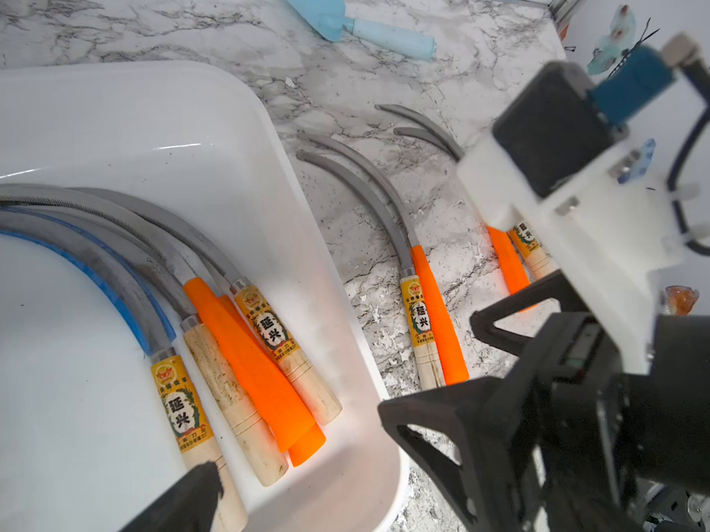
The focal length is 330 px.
One statement says the wood-handled sickle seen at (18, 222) is right of the image centre; another says it is left. Which should be rejected, the second or the first?
The first
If a flashlight at the wood-handled sickle were aimed straight at the labelled wooden handle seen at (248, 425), which way across the photo would its beam point, left or right?
Right
Sweeping a ruler's edge bottom-to-top across the picture, which object does it meet first, the labelled wooden handle or the wood-handled sickle?
The labelled wooden handle
